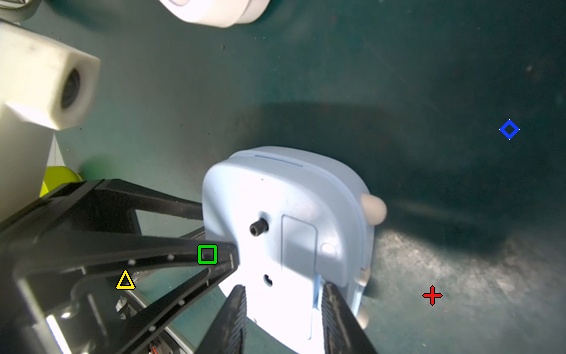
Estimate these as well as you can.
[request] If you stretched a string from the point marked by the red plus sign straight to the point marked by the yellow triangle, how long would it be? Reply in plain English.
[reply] Estimated: 16cm.
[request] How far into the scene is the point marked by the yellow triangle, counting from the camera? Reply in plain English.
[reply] Around 12cm.
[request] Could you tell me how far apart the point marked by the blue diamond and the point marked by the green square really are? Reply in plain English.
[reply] They're about 13cm apart.
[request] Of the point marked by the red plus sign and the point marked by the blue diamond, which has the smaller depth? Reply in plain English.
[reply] The point marked by the blue diamond sits closer.
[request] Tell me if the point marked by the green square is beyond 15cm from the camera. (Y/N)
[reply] N
